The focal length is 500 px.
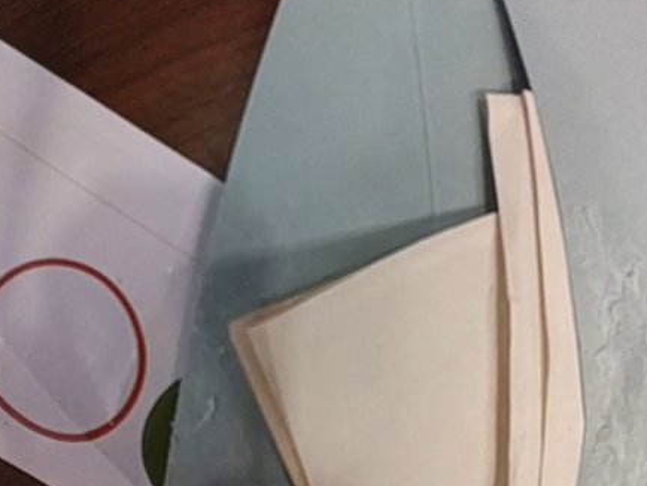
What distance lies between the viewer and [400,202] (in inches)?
3.50

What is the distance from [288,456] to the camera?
8.4cm

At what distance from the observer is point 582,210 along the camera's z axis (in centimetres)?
9.6

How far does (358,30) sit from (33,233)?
68 mm

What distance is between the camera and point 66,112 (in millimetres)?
79

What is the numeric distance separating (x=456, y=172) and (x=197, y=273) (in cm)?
5.0

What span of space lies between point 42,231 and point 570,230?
0.333 feet

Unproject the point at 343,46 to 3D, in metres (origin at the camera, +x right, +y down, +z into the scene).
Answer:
(0.003, -0.036, 0.087)

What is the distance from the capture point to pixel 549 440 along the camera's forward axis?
0.311 feet

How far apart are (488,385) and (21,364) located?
0.09 m

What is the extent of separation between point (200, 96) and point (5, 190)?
1.52 inches

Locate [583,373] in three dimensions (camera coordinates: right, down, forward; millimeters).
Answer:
(57, 28, 97)

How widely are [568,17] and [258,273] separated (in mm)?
87

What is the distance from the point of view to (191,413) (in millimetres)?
83

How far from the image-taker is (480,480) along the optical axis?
9.1cm

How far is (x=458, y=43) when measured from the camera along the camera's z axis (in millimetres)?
91

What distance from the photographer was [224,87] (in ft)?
0.28

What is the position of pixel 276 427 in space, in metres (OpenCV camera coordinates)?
(-0.008, 0.032, 0.083)
